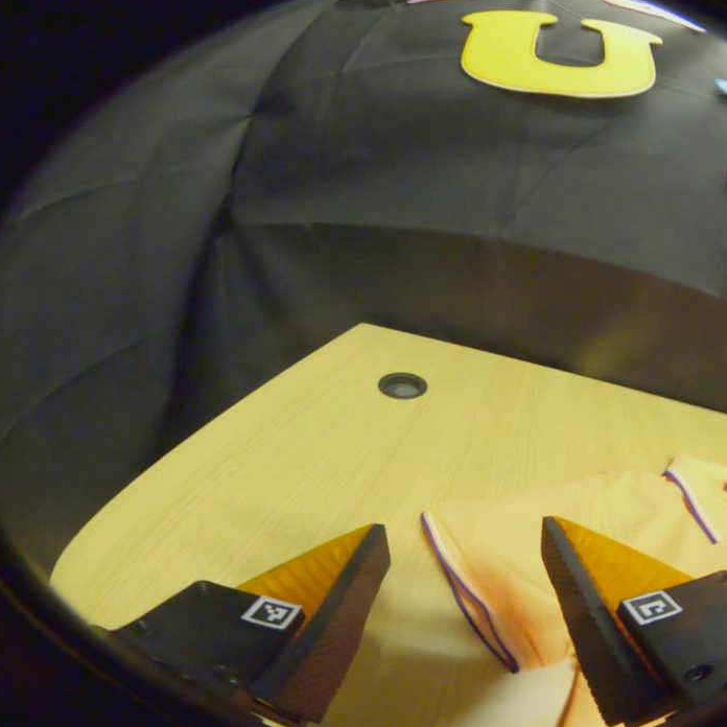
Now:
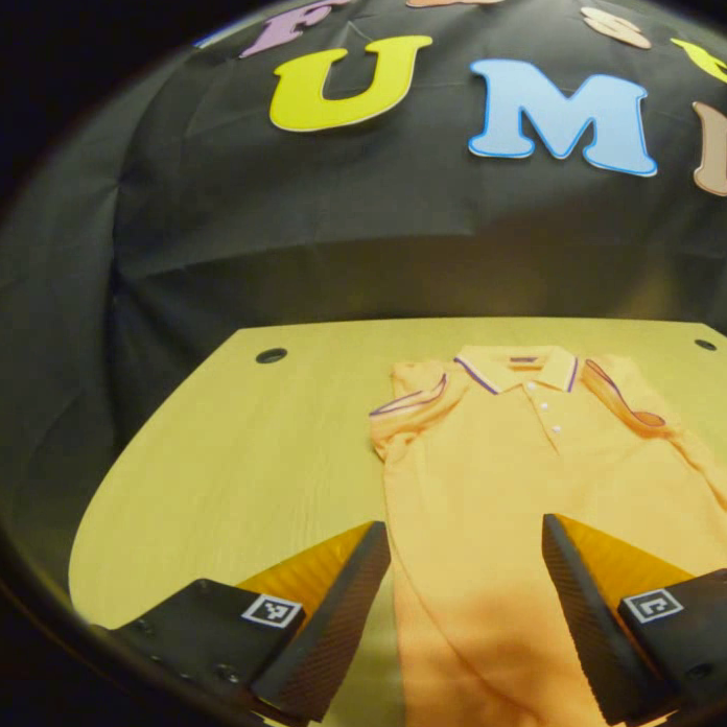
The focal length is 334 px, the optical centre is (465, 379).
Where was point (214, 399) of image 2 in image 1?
[294, 443]
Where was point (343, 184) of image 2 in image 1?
[561, 172]
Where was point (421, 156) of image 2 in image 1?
[669, 168]
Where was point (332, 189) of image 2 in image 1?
[545, 174]
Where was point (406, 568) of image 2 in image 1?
out of view
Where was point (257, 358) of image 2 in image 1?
[384, 377]
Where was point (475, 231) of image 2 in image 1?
[715, 289]
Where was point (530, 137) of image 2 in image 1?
out of view
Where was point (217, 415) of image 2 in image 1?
[292, 480]
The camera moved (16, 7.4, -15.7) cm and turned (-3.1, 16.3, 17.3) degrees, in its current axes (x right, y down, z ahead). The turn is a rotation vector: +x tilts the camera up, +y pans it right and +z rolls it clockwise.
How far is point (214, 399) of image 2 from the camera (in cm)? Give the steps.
Match in image 1: (294, 443)
Lens distortion: too large to triangulate
Depth by eye ≈ 38.2 cm
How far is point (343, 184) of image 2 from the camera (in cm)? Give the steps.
Match in image 1: (561, 172)
Lens distortion: too large to triangulate
Depth by eye ≈ 50.7 cm
